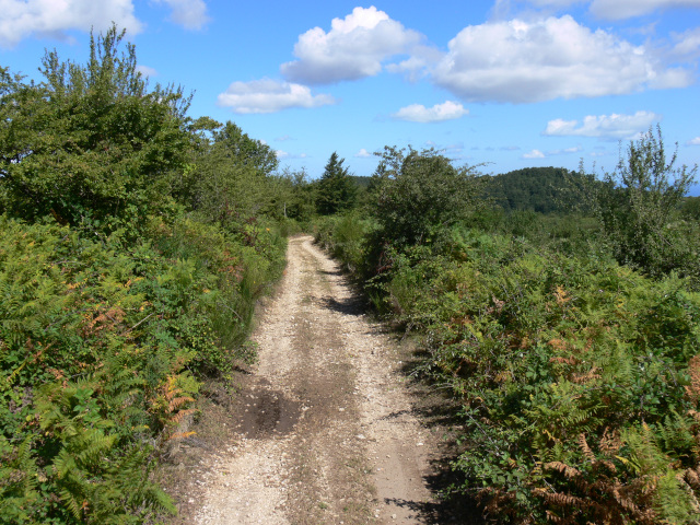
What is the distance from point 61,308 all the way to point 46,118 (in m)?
4.72

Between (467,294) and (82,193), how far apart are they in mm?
6039

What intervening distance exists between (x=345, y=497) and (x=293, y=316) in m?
6.60

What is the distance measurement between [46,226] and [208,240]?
336cm

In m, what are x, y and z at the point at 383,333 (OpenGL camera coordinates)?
(0.67, -1.43, -9.56)

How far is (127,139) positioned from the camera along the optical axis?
311 inches

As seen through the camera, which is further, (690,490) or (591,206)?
(591,206)

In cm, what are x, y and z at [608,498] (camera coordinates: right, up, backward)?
(166, -151, -304)

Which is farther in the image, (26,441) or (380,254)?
(380,254)

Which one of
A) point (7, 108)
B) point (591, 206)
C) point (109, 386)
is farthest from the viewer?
point (591, 206)

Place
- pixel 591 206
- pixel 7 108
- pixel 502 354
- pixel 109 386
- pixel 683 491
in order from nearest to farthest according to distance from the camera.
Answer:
pixel 683 491 → pixel 109 386 → pixel 502 354 → pixel 7 108 → pixel 591 206

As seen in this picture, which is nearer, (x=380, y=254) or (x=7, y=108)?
(x=7, y=108)

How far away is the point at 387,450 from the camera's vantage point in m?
5.27

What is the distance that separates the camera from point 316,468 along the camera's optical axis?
4.87 meters

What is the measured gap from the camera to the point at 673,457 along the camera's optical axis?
9.94ft

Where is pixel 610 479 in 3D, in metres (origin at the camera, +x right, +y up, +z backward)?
(1.67, -1.39, -3.02)

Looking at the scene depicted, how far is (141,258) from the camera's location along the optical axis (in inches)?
246

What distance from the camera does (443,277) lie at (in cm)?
856

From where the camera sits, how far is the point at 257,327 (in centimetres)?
970

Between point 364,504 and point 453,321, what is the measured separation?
304 cm

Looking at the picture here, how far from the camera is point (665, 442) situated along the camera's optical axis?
3.10 metres

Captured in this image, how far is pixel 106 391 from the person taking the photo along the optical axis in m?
3.75

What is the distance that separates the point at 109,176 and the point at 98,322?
142 inches
